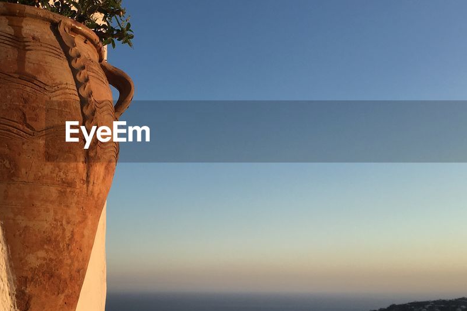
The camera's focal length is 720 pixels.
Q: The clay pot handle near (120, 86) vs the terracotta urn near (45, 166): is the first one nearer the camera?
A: no
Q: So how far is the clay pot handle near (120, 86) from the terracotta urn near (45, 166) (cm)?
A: 41.5 cm
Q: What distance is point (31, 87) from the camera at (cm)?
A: 120.7 cm
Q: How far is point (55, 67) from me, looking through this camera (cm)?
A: 125.0 cm
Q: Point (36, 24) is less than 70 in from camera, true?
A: yes
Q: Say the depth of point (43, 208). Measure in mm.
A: 1200 mm
